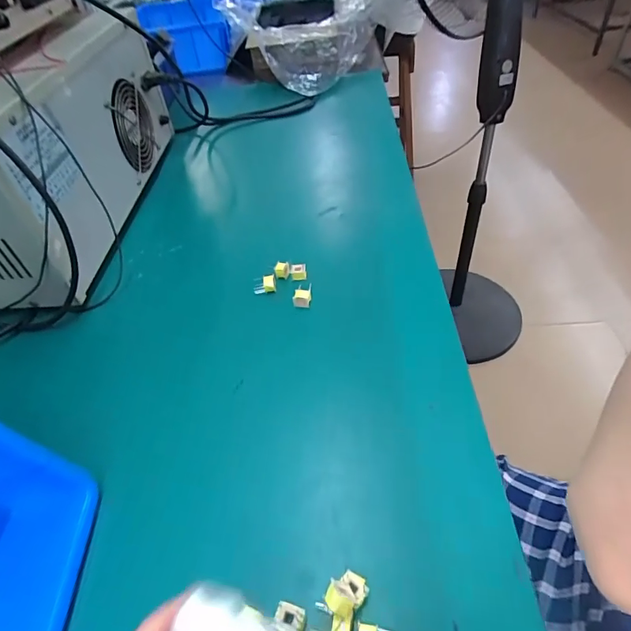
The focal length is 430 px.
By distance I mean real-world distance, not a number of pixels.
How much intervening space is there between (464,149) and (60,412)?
95.8 cm

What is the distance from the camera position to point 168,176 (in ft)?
2.279

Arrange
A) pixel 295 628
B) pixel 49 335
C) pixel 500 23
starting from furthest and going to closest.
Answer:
pixel 500 23 > pixel 49 335 > pixel 295 628

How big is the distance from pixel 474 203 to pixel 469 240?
0.113 meters

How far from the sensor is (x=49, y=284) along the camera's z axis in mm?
436

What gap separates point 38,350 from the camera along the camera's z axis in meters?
0.430

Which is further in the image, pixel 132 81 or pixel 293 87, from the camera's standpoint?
pixel 293 87

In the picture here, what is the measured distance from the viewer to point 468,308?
52.27 inches

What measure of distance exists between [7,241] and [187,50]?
2.648 feet

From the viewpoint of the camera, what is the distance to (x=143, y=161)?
618 millimetres

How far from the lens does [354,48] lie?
970mm

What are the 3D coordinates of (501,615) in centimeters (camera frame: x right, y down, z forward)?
(10.7, 17.2, 24.5)

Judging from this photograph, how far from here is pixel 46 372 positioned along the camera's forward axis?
0.413 m

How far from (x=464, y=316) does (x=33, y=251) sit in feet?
3.829

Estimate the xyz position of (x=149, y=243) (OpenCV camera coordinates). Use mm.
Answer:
(-214, -92, 547)

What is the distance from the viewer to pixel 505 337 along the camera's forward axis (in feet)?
4.184

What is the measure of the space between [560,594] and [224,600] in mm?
357

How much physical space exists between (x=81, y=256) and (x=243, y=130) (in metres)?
0.421

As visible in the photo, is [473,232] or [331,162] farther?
[473,232]

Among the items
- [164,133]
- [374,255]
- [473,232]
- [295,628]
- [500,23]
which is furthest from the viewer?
[473,232]

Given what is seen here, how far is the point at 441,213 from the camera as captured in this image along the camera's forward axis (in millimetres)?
1354

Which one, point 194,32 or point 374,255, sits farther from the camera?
point 194,32

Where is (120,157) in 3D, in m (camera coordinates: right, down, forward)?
(-0.260, -0.210, 0.567)
